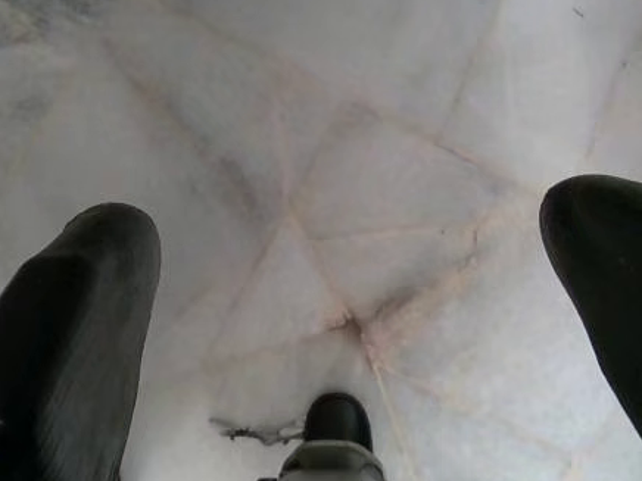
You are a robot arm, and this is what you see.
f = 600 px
distance pixel (519, 449) and pixel (309, 212)
[A] 49.3 cm
[B] 21.9 cm
[C] 32.8 cm
[D] 74.0 cm

C

How far is pixel (292, 78) from where the picture was taken?
[A] 32.6 cm
[B] 66.5 cm

B

In this picture, how far from the camera is pixel (439, 328)?
[A] 64.2 cm
[B] 31.6 cm
[C] 7.6 cm
[D] 15.5 cm

A

Work out how far pixel (454, 55) is from pixel (439, 328).
[A] 47.6 cm
[B] 19.1 cm
[C] 30.2 cm
[D] 12.1 cm

C

Checking: how far is pixel (457, 402) from my camera right now?
[A] 132.9 cm
[B] 63.8 cm

B

Estimate how far from the lens pixel (519, 449) is.
[A] 34.1 cm
[B] 18.3 cm
[C] 9.8 cm
[D] 63.4 cm

D

